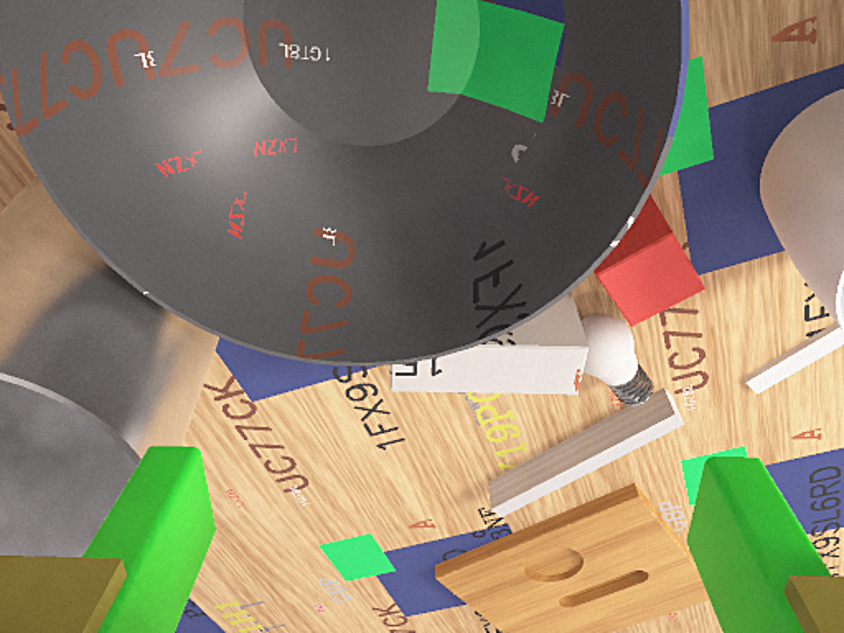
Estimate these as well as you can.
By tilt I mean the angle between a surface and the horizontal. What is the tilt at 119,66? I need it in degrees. 54
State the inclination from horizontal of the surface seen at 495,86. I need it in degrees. 37
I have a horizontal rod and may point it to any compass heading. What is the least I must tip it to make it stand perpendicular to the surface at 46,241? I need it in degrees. 0
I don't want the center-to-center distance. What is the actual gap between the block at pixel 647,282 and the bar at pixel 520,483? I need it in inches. 2.8
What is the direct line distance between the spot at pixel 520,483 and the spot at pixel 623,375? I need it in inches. 3.7
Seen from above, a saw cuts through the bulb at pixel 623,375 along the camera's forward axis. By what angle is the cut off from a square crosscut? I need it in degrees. 53
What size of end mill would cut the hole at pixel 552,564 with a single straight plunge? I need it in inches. 1.4
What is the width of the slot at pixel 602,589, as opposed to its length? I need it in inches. 0.6
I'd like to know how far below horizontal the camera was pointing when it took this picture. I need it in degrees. 53
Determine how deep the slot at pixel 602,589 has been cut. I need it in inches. 0.3
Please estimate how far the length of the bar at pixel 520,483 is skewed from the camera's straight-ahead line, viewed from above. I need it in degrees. 51
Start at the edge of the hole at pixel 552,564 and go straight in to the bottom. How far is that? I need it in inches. 0.2
